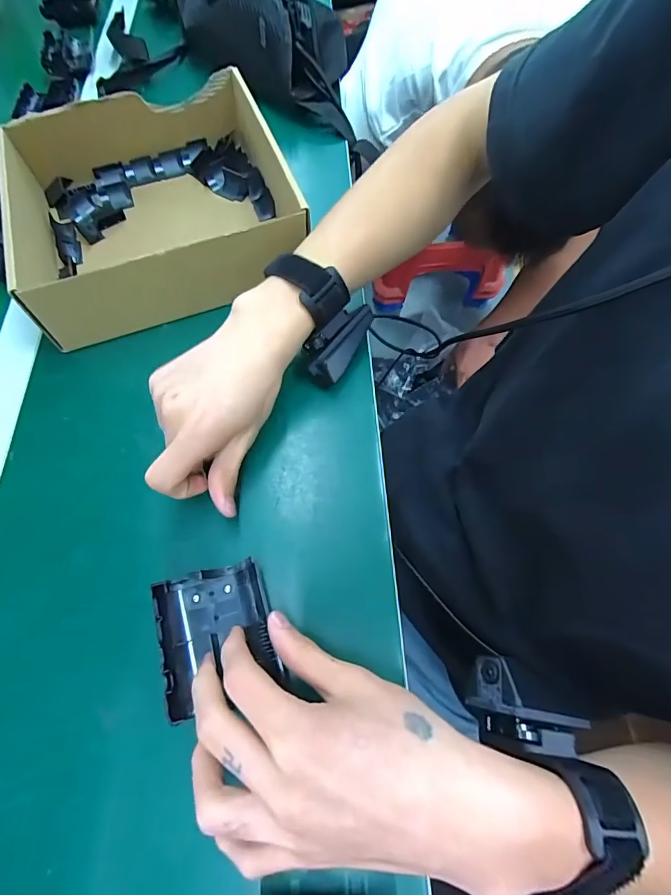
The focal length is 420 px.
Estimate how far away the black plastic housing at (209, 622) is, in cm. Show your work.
Edges: (154, 584), (191, 719)
True size ≈ 8.6 cm
Apparent size = √((191 − 154)² + (719 − 584)²) = 140 px
Depth = focal length × true size / apparent size = 420 × 8.6 / 140 = 25.8 cm
